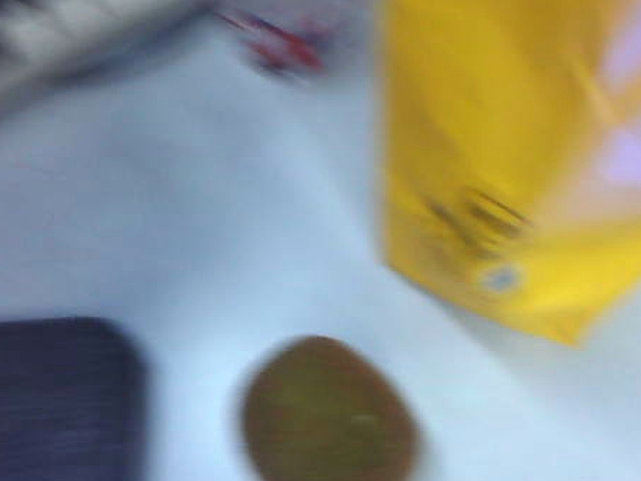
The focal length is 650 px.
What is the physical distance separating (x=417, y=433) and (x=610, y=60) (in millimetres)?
184

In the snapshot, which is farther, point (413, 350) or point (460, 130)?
point (413, 350)

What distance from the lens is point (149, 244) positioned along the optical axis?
1.039 feet

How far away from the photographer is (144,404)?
0.926 feet

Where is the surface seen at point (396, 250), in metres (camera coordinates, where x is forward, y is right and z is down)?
(0.265, 0.031, 0.004)

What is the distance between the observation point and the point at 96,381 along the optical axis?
10.48 inches

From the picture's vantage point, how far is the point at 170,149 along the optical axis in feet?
1.12

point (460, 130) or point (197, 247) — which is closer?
point (460, 130)

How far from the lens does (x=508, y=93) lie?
132 millimetres

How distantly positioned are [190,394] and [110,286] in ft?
0.22

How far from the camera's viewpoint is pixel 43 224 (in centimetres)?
33.0

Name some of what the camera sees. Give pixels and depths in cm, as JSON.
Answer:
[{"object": "bag", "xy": [517, 109], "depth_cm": 13.4}, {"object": "kiwifruit", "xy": [329, 434], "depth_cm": 22.0}]

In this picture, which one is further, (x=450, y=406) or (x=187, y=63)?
(x=187, y=63)

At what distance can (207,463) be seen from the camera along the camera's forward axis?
26.7cm

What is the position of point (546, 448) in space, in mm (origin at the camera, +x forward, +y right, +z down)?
(250, 89, 83)

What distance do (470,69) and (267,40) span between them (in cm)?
21.8

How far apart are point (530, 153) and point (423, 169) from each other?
0.141ft

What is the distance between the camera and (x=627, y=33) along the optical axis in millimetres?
107
